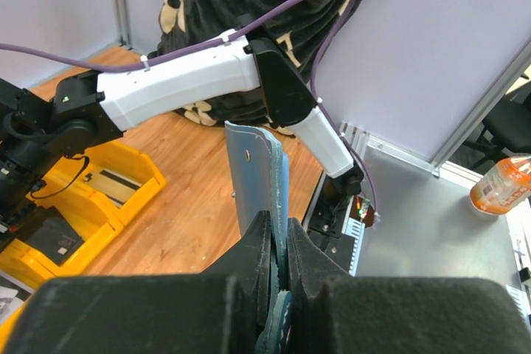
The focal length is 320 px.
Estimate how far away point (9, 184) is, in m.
0.357
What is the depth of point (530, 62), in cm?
67.6
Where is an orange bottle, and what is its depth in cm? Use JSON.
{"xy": [512, 180], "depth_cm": 74.8}
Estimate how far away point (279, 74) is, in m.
0.371
